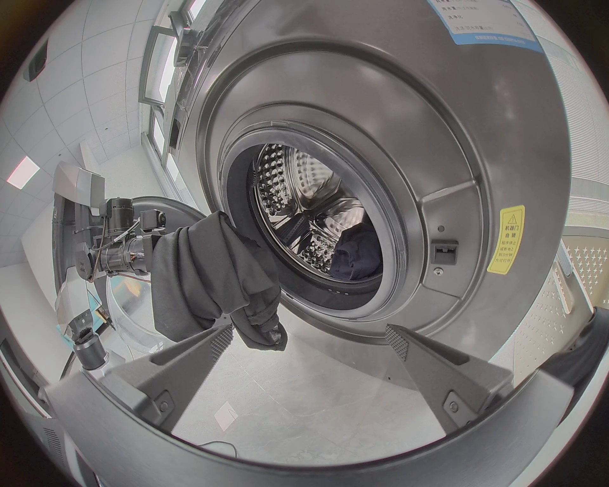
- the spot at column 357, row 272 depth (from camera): 0.246 m.
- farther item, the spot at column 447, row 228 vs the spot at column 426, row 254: The spot at column 426, row 254.
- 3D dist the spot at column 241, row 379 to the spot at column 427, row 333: 0.673 m.
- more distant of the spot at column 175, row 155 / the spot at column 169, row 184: The spot at column 169, row 184.
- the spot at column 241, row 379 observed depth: 0.500 m.
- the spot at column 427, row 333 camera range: 0.158 m.
